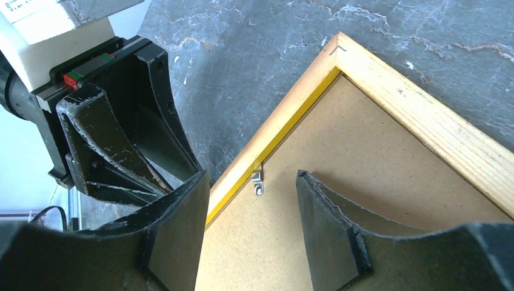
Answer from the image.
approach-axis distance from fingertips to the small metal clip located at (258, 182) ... 13 mm.
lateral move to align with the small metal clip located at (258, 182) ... Right by 4 mm.
